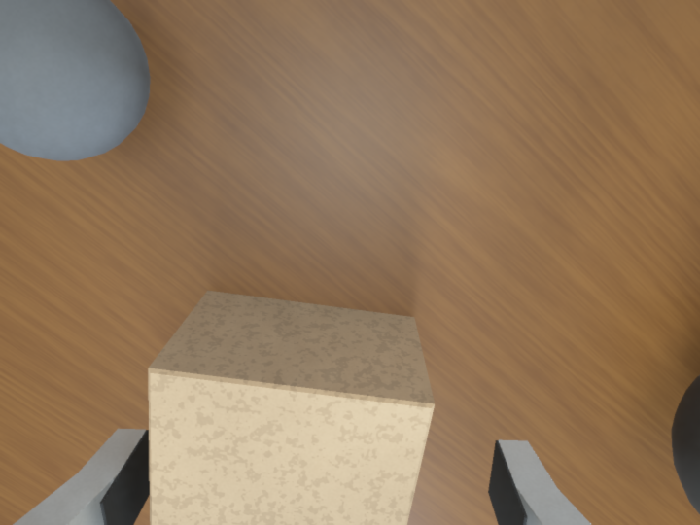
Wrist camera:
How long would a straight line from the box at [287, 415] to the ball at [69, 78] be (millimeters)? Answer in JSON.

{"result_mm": 88}

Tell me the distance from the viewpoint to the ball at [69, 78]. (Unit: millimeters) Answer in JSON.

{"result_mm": 100}

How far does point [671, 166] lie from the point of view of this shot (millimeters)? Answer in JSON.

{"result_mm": 141}

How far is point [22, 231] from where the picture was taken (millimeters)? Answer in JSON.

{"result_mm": 152}

